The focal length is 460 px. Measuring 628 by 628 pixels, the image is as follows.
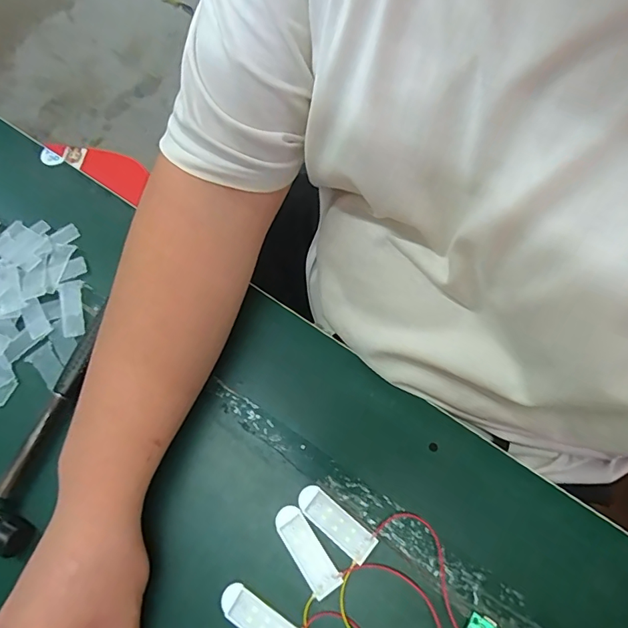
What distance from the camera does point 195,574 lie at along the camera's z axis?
0.996 ft

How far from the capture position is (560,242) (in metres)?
0.193

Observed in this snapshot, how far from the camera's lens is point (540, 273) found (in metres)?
0.206

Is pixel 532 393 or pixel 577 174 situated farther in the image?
pixel 532 393

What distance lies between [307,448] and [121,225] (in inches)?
10.56

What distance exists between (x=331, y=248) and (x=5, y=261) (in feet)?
0.934

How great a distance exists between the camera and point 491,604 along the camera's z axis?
28.8cm

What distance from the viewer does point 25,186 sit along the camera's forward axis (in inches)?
17.53

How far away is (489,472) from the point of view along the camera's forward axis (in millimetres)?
319

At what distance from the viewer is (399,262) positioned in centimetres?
30.8

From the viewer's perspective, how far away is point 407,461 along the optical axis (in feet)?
1.071

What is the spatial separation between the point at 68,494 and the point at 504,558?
28.1 cm

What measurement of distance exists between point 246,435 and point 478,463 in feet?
0.551

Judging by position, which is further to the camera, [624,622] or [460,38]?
[624,622]

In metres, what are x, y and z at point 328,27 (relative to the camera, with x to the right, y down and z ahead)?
(0.007, -0.143, 0.228)

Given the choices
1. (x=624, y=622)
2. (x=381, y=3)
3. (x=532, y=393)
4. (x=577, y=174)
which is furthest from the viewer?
(x=624, y=622)

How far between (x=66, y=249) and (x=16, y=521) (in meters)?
0.223

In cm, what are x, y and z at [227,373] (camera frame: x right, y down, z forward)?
(-6.7, 4.6, 35.3)

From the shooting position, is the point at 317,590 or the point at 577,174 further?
the point at 317,590

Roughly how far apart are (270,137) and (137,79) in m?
1.575

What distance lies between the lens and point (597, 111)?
161 mm

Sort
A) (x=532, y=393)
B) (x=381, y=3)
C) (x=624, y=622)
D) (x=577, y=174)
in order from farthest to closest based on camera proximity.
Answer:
(x=624, y=622), (x=532, y=393), (x=381, y=3), (x=577, y=174)

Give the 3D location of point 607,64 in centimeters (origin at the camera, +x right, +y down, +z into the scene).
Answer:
(9.8, -8.4, 15.3)
